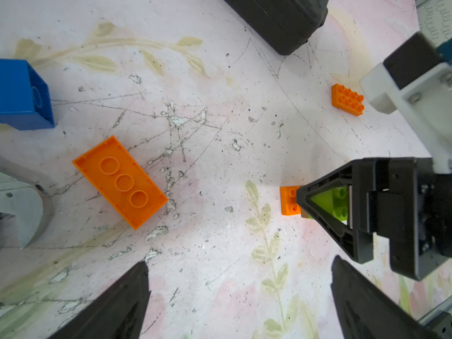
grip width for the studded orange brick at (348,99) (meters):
0.03
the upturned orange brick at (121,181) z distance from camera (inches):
6
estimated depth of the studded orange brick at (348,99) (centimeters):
30
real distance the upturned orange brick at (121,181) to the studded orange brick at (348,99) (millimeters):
320
